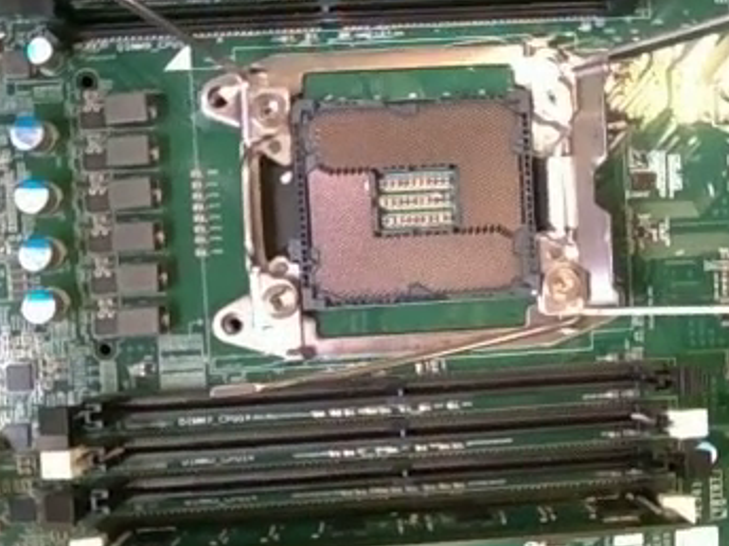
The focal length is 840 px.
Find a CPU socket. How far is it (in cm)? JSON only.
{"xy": [416, 199], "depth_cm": 20.9}
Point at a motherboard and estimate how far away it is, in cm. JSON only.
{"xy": [304, 318], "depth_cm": 20.9}
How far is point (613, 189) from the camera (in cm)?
21.2
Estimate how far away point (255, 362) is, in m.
0.210
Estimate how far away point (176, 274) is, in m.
0.208
